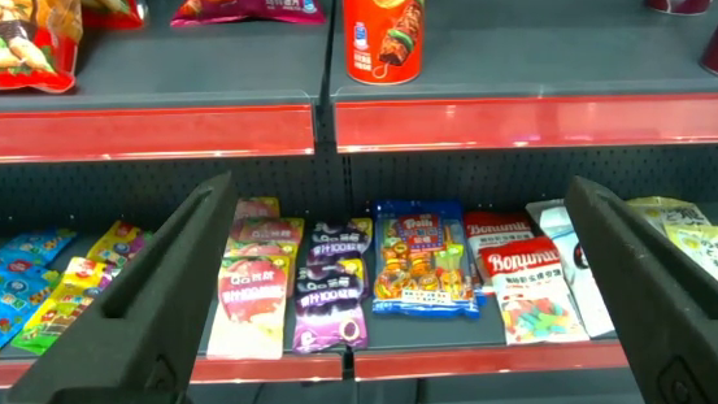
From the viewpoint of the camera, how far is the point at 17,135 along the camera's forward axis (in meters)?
0.351

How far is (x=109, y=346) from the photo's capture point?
72mm

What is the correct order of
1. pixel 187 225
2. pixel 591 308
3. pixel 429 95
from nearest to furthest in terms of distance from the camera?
pixel 187 225 < pixel 429 95 < pixel 591 308

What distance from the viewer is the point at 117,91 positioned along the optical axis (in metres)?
0.355

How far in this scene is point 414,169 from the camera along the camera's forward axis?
0.751 meters

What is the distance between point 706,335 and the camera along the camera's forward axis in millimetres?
70

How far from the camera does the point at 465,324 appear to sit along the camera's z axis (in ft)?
2.058

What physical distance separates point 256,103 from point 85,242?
638 millimetres

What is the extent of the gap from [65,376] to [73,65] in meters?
0.408

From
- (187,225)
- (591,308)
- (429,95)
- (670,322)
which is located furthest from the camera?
(591,308)

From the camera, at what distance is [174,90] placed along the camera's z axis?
1.156ft

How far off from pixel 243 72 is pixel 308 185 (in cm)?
39.9

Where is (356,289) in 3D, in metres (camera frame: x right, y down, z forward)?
(-0.001, 0.140, 0.669)

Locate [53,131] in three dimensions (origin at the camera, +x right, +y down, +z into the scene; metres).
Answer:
(-0.247, -0.057, 0.349)

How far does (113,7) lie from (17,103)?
0.584 ft

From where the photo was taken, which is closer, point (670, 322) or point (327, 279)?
point (670, 322)

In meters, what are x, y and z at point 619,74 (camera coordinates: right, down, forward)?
(0.220, -0.107, 0.343)

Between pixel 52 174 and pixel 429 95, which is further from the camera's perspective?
pixel 52 174

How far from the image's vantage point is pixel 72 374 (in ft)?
0.221

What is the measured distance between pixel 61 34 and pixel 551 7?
0.511m

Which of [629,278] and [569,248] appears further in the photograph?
[569,248]

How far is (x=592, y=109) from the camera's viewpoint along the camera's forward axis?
0.328m

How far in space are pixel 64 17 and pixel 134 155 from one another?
0.536 ft
